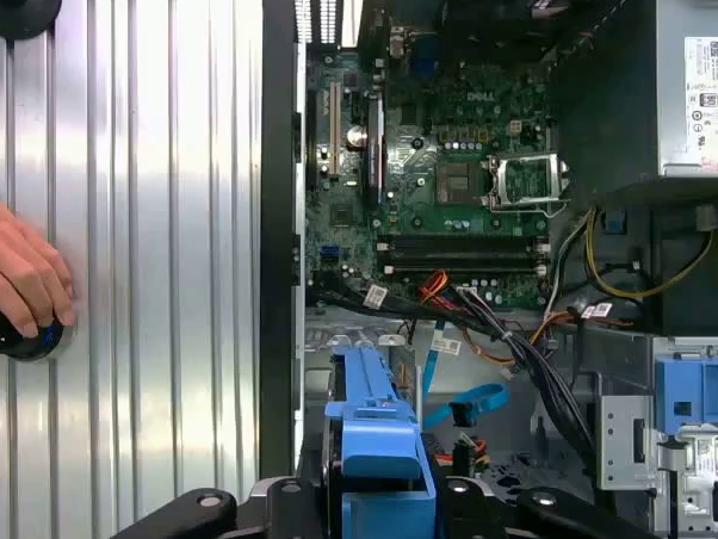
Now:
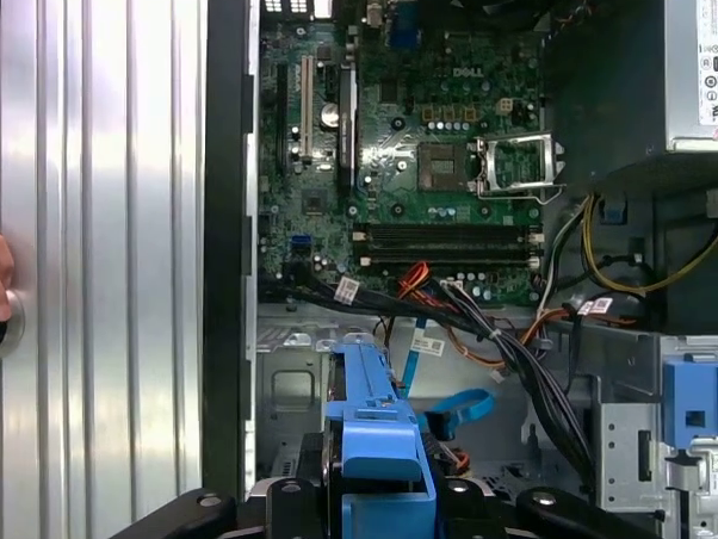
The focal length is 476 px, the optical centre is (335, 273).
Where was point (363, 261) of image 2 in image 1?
[386, 269]
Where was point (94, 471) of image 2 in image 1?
[141, 461]
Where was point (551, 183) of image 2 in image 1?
[557, 198]
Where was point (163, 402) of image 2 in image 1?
[204, 398]
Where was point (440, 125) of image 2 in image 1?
[456, 145]
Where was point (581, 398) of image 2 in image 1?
[584, 393]
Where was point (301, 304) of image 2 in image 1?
[330, 308]
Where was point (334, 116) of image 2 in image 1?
[359, 137]
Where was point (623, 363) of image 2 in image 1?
[621, 360]
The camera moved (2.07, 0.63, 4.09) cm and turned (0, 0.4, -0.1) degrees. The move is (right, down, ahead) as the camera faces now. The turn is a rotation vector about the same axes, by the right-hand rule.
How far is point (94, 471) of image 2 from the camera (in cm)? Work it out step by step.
Same point in image 1: (141, 461)
Lens distortion: small
Without the rotation = (141, 461) rotated by (0, -0.4, 0.1) degrees = (137, 461)
Disparity in x = 137 - 94 = 43 px
Pixels from centre = 137 - 335 = -198 px
Depth = (focal length × move right - pixels from centre × move ahead) / disparity = (476 × 2.07 - (-198) × 4.09) / 43 = (985.32 - (-809.82)) / 43 = 1795.14 / 43 = 41.7 cm
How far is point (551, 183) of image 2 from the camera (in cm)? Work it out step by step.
Same point in image 1: (557, 198)
Lens distortion: small
Without the rotation = (557, 198) rotated by (0, -0.4, 0.1) degrees = (553, 199)
Disparity in y = 199 - 183 = 16 px
Pixels from centre = 199 - 273 = -74 px
Depth = (focal length × move down - pixels from centre × move ahead) / disparity = (476 × 0.63 - (-74) × 4.09) / 16 = (299.88 - (-302.66)) / 16 = 602.54 / 16 = 37.7 cm
